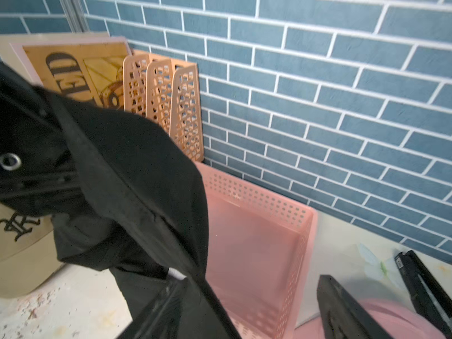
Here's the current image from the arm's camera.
How far is the pink basket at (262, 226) beyond where the jaws currently end, along the gripper axis (inches)? Round it. Number only. 13
Relative to where the hand is now, is the pink basket left or right? right
